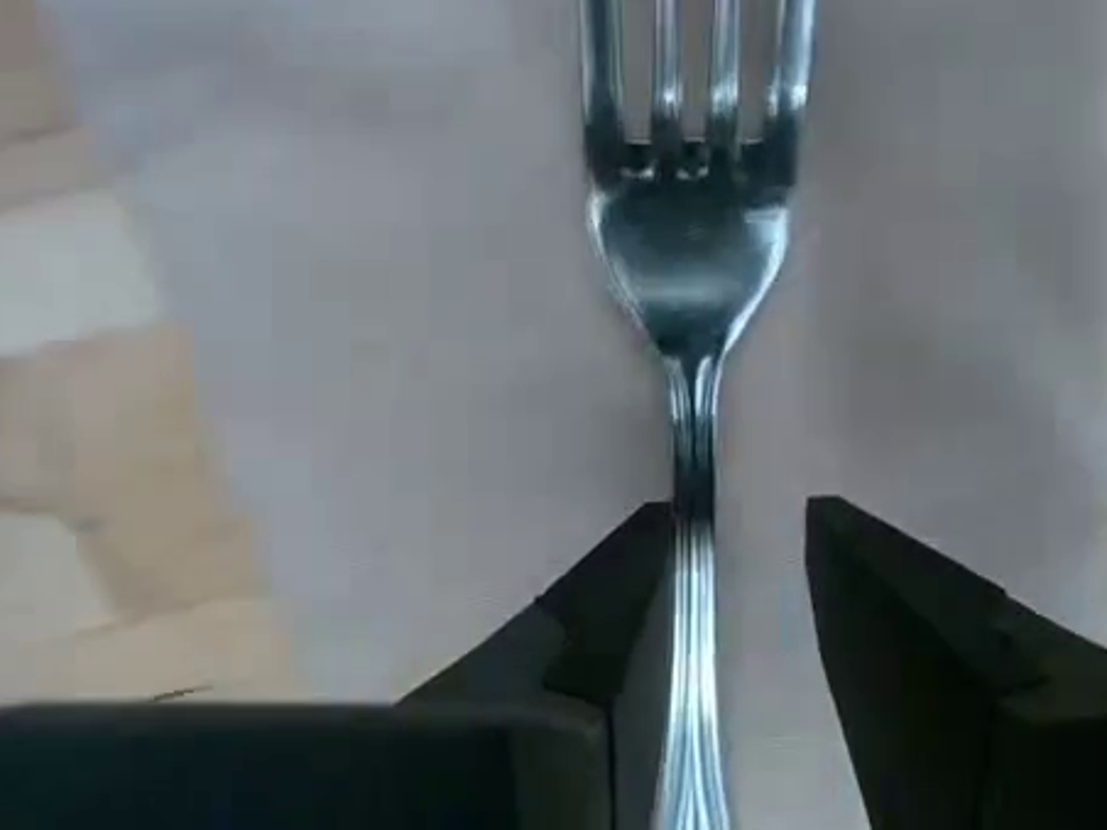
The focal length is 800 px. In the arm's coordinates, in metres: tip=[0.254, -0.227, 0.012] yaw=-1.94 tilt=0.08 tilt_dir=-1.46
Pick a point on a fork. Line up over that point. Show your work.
Fork: at (689, 194)
Going straight down, the gripper lands at: (726, 485)
Offset right in the picture ≈ -0.007 m
Offset up in the picture ≈ 0.045 m
Picture right, in the arm's axes = (cos(yaw), sin(yaw)) = (cos(-1.94), sin(-1.94)) = (-0.361, -0.933)
Picture up, in the arm's axes = (-sin(yaw), cos(yaw)) = (0.933, -0.361)
Move = offset right * picture right + offset up * picture up = -0.007 * (-0.361, -0.933) + 0.045 * (0.933, -0.361) = (0.045, -0.010) m
Target = tip + move = (0.254, -0.227) + (0.045, -0.010) = (0.299, -0.237) m
Distance to move = sqrt(0.045^2 + (-0.010)^2) = 0.046 m
Already lined up (within 0.02 m)? 0.046 >= 0.02, so no
